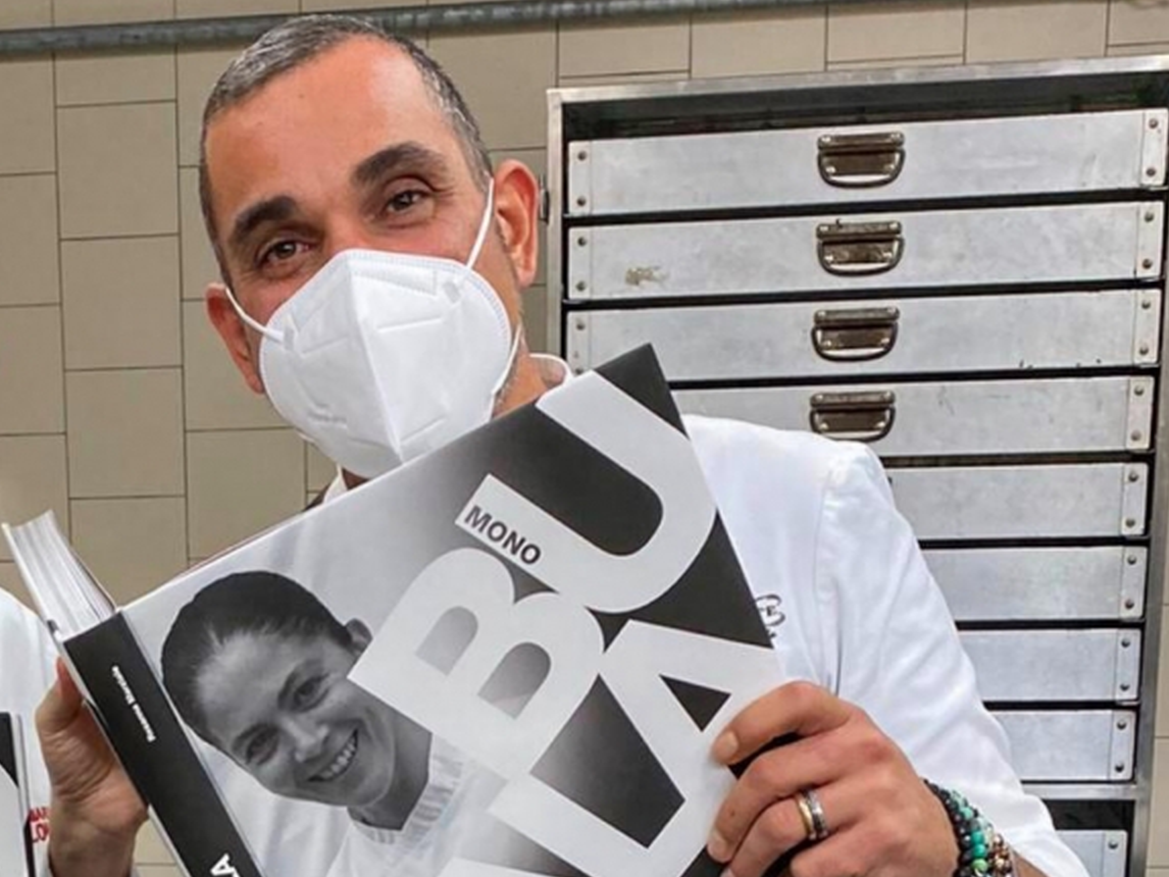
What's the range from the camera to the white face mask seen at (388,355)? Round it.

It's about 117 centimetres away.

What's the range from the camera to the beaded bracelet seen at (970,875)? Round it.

It's about 107 centimetres away.

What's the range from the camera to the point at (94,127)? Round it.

It's about 301 centimetres away.

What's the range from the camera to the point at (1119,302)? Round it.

It's about 239 centimetres away.

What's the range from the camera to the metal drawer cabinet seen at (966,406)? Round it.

It's about 245 centimetres away.

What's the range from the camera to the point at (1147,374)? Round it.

It's about 241 centimetres away.

